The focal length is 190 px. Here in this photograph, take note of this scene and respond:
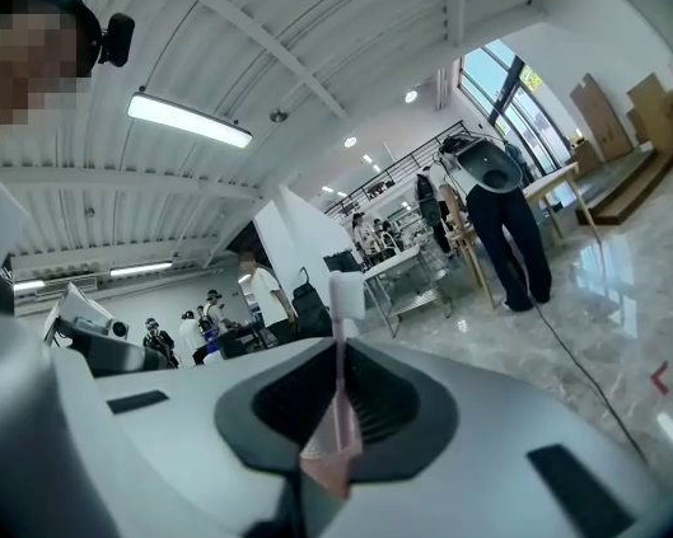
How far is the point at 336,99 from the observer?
5.669 feet

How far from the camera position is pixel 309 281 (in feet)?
9.59

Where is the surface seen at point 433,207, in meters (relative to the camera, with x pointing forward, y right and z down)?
(2.332, 1.314, -0.808)

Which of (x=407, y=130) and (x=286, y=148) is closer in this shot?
(x=286, y=148)

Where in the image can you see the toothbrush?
[337,372]

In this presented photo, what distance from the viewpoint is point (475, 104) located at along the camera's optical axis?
142.90 inches

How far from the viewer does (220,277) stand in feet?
12.38

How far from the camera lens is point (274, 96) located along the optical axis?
1.37 meters

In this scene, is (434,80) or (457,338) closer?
(457,338)

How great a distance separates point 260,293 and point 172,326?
2.62 meters

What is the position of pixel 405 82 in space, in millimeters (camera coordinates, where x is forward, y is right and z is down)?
(1553, 811, -2175)

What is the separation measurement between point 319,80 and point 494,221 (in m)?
2.03

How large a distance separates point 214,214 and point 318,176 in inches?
113.73

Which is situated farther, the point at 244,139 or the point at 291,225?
the point at 291,225

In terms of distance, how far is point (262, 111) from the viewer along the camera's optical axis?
1.49m

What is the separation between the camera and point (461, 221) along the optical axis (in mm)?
1357

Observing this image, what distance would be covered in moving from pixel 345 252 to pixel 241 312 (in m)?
2.52

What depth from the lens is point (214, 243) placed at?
3352 millimetres
